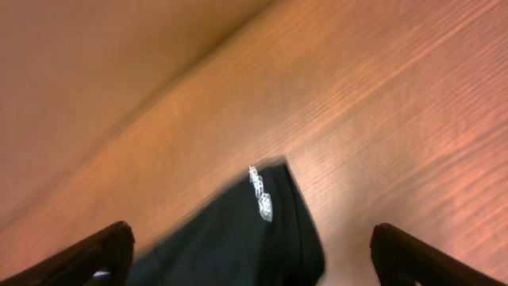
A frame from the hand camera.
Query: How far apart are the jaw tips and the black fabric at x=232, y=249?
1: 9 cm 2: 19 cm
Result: 2: 19 cm
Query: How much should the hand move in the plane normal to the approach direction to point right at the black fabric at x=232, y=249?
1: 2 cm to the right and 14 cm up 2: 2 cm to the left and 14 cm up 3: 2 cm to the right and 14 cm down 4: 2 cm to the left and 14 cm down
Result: 4: 2 cm to the left and 14 cm down
